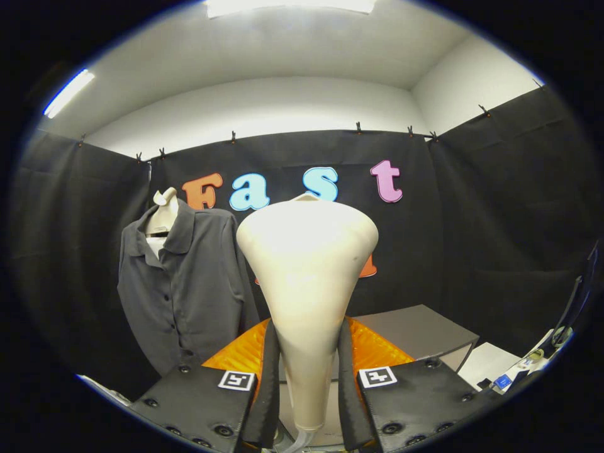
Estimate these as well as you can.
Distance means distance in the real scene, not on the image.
How far apart, point to point, are the spot at pixel (363, 167) and the spot at pixel (452, 295)? 42.7 in
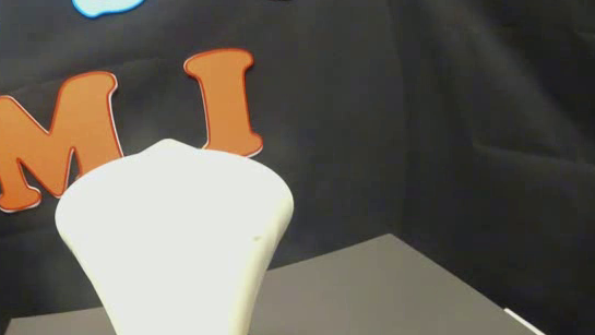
How far apart, point to point, are the spot at pixel (31, 327) and the spot at pixel (249, 18)? 36.4 in
